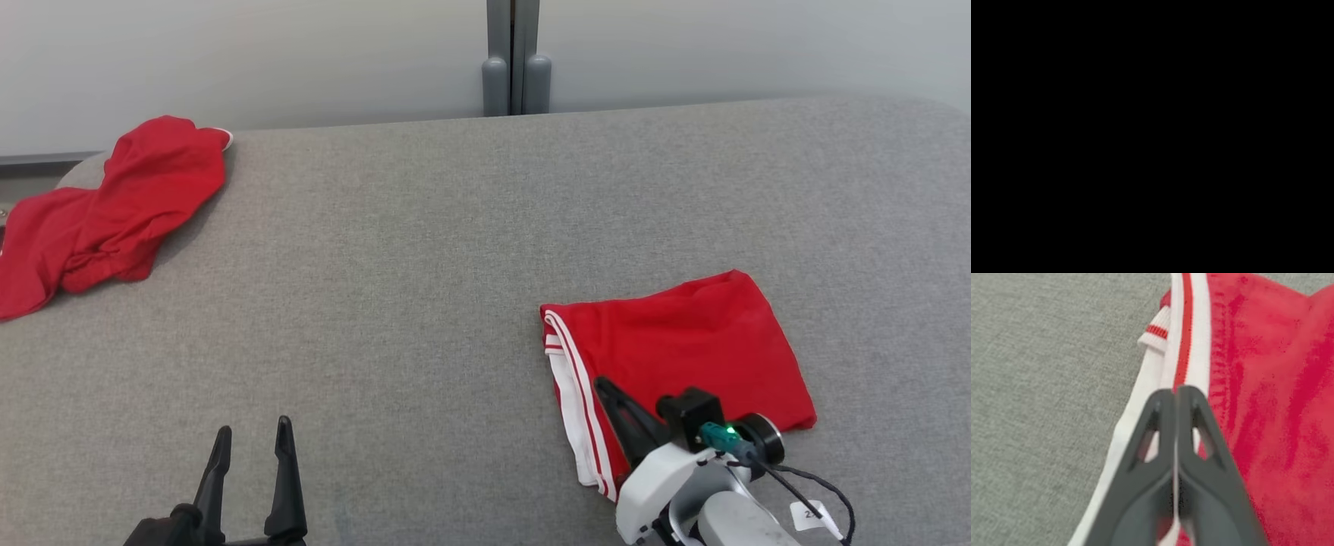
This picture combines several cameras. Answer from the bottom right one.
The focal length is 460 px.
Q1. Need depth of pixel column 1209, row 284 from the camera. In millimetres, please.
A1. ~155 mm

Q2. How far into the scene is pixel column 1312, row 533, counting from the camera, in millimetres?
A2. ~119 mm

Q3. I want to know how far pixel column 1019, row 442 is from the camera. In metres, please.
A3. ~0.172 m

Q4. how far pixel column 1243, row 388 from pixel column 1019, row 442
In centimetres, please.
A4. ~8.5 cm

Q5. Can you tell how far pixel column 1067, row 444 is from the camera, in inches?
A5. ~6.6 in

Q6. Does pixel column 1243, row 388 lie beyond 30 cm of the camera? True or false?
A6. false

